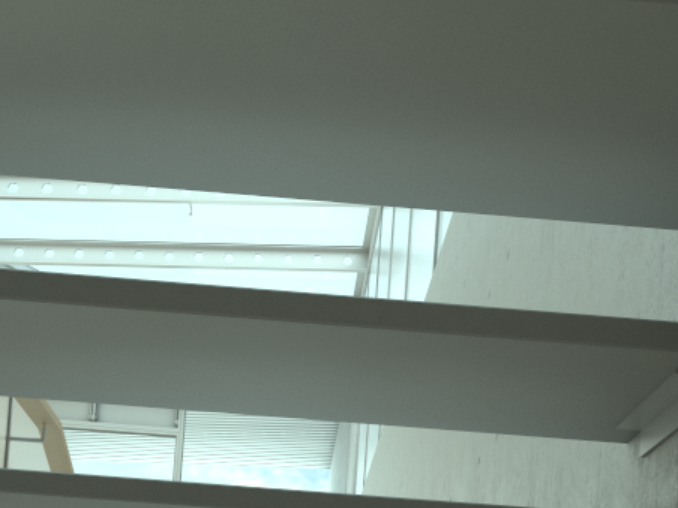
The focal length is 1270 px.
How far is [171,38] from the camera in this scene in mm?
1406

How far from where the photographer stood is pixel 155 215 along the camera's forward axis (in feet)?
42.1

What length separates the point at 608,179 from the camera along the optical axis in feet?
5.33

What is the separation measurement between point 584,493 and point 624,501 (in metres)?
0.31

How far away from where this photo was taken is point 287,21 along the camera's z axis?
4.48 ft

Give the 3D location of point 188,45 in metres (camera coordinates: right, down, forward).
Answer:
(-0.15, -0.20, 1.42)

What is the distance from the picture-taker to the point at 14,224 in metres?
13.1

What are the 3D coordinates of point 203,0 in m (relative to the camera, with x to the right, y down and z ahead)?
(-0.13, -0.22, 1.34)

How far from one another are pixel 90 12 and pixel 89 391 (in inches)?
32.4

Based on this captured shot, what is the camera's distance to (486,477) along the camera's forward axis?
367cm

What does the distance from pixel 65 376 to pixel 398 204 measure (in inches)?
23.8

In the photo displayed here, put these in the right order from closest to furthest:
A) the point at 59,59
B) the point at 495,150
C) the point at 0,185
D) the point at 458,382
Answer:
1. the point at 59,59
2. the point at 495,150
3. the point at 458,382
4. the point at 0,185

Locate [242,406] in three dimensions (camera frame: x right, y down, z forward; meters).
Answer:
(-0.16, 0.24, 2.08)

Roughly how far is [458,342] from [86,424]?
13348 mm

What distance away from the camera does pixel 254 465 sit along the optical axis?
1455 centimetres

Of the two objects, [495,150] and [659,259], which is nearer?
[495,150]

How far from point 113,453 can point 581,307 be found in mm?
12421

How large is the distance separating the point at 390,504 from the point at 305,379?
31 centimetres

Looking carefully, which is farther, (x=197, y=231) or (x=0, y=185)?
(x=197, y=231)

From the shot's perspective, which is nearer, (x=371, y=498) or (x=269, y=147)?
(x=269, y=147)

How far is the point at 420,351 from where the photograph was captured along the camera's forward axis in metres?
1.76

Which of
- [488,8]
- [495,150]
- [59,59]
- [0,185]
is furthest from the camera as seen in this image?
[0,185]

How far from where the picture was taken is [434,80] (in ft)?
4.74
